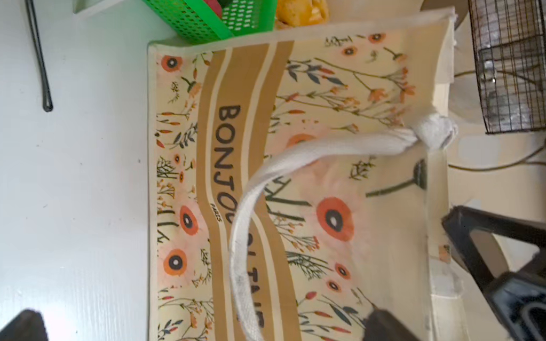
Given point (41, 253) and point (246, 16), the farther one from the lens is point (246, 16).
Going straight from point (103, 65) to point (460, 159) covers 67 centimeters.
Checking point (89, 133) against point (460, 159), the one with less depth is point (89, 133).
